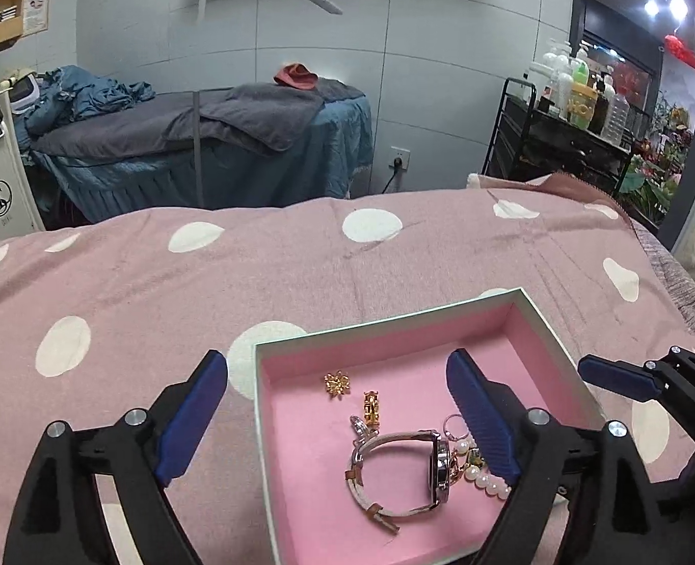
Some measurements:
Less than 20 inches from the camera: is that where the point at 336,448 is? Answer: yep
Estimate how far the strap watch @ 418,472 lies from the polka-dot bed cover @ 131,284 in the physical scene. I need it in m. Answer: 0.298 metres
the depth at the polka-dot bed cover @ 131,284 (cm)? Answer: 25.8 centimetres
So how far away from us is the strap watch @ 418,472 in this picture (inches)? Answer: 6.6 inches
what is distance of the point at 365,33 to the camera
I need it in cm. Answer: 96.1 centimetres
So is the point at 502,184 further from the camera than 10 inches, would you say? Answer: yep
